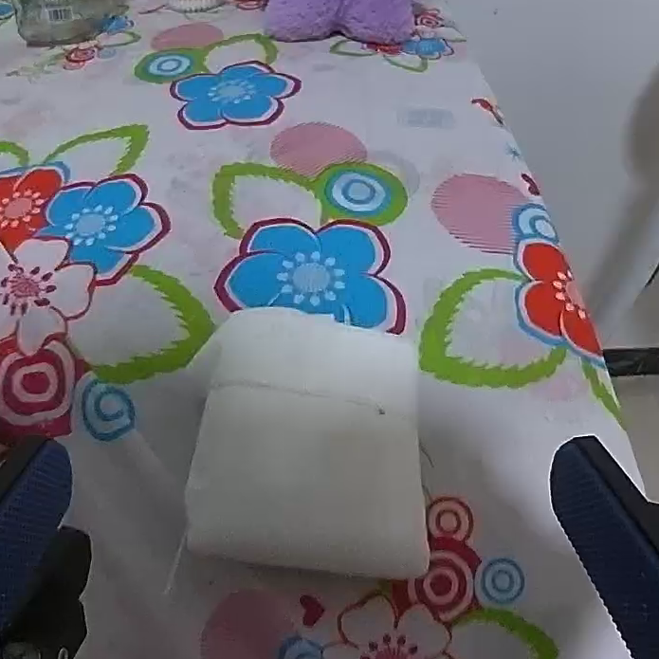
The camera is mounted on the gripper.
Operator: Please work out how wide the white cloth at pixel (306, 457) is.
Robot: Close to 69 millimeters.
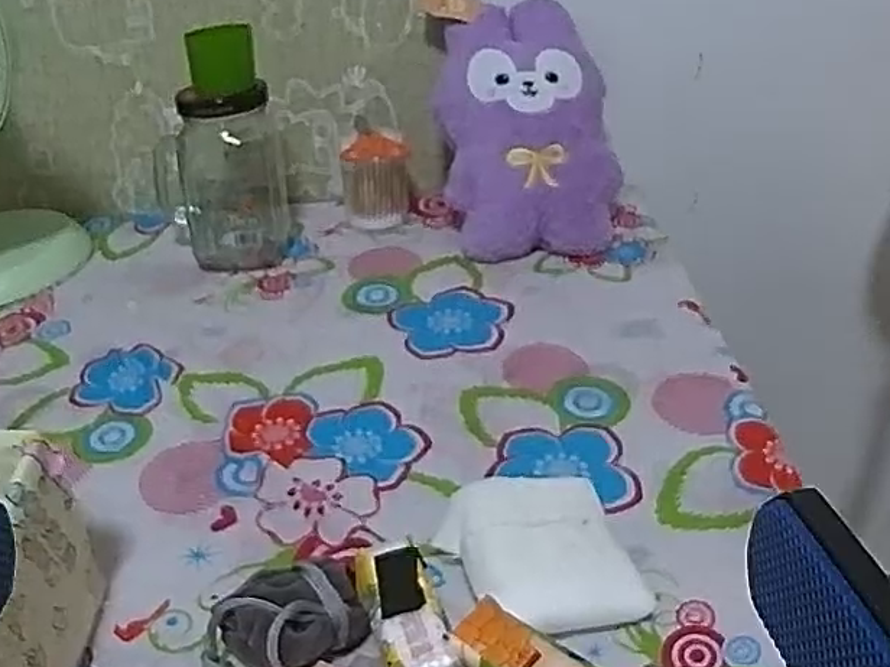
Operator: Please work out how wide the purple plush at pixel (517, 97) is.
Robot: Close to 120 millimeters.
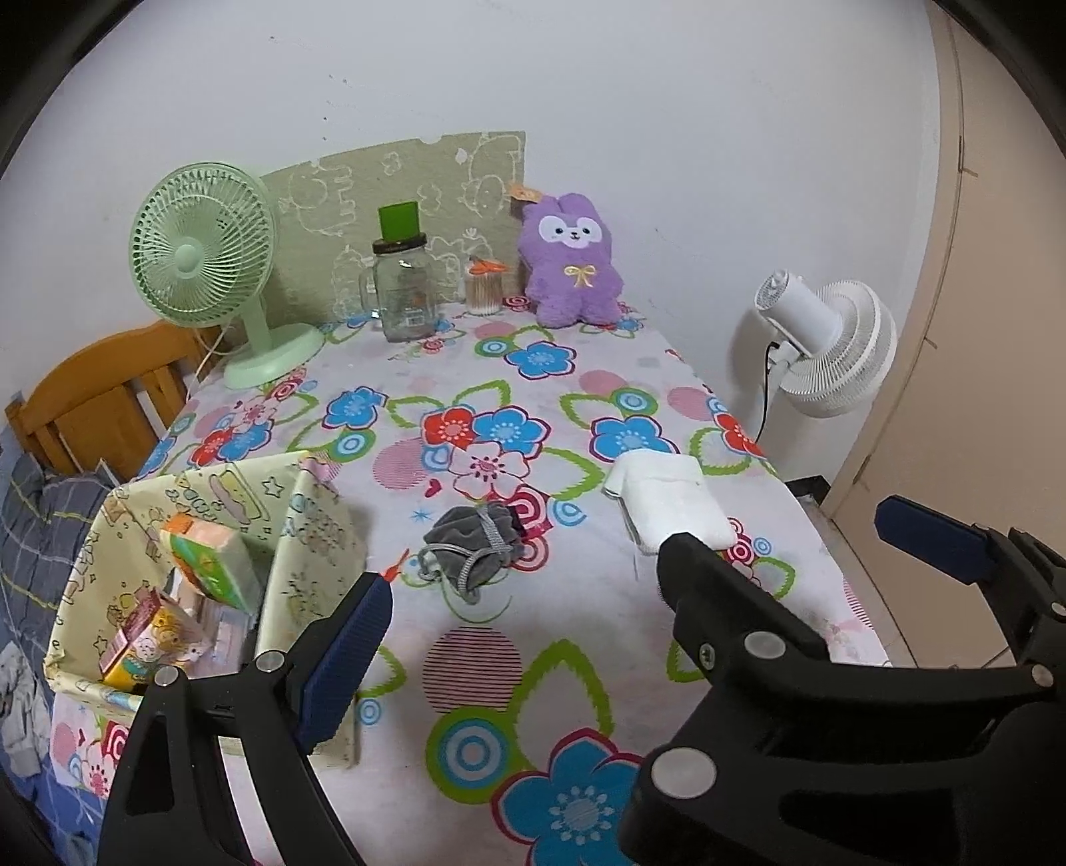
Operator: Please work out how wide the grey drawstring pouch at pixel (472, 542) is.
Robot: Close to 60 millimeters.
